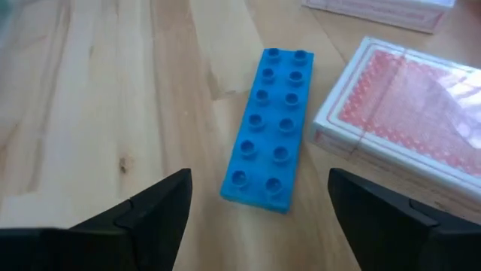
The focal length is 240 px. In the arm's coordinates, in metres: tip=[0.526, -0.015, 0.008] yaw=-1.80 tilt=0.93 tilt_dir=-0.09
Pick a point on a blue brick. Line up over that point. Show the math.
Blue brick: at (258, 185)
Going straight down, the gripper lands at: (265, 182)
Error right in the picture ≈ -0.003 m
Error up in the picture ≈ -0.001 m
Picture right, in the arm's axes = (cos(yaw), sin(yaw)) = (cos(-1.80), sin(-1.80)) = (-0.227, -0.974)
Picture up, in the arm's axes = (-sin(yaw), cos(yaw)) = (0.974, -0.227)
Move = error right × picture right + error up × picture up = -0.003 × (-0.227, -0.974) + (-0.001) × (0.974, -0.227) = (0.000, 0.003) m
Goal = tip + move = (0.526, -0.015) + (0.000, 0.003) = (0.526, -0.012) m
Length of the move = √(0.000² + 0.003²) = 0.003 m
Lined up already (within 0.02 m)? 0.003 < 0.02, so yes
